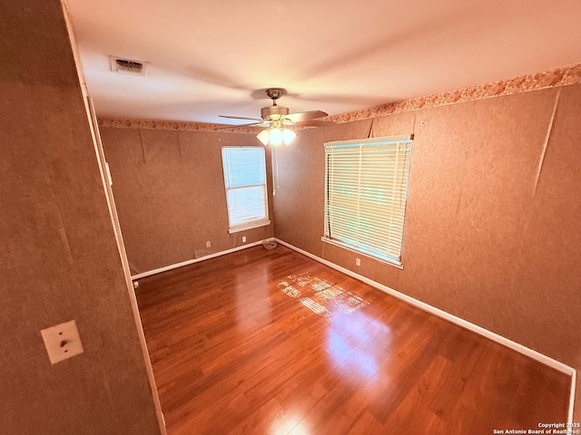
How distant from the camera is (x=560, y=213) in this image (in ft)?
5.77

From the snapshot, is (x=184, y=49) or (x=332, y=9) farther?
(x=184, y=49)

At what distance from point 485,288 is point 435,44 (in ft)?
7.21

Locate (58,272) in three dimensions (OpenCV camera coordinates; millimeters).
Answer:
(-690, 163, 676)

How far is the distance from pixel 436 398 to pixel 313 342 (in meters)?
1.04

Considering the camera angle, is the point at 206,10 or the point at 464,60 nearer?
the point at 206,10

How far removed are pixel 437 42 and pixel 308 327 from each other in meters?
2.56

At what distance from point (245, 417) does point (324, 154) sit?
318 cm

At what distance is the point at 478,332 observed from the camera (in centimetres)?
230

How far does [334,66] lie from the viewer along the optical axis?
154 cm

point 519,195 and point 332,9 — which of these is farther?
point 519,195

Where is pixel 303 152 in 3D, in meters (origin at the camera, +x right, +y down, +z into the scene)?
(0.22, -1.10, 3.85)

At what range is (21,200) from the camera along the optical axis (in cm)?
60

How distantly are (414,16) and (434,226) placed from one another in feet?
6.71

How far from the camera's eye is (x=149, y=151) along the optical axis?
3.39m

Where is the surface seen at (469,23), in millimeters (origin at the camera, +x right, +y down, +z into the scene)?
(844, -916, 1069)

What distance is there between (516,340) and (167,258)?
4522mm

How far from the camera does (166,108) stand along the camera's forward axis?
2.56m

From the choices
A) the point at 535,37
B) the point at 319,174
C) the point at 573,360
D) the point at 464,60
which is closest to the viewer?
the point at 535,37

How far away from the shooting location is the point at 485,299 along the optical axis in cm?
223

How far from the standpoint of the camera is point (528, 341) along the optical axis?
2027 millimetres

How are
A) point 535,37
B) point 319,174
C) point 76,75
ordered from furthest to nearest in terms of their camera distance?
point 319,174, point 535,37, point 76,75

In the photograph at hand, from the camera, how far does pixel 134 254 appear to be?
3.53 metres
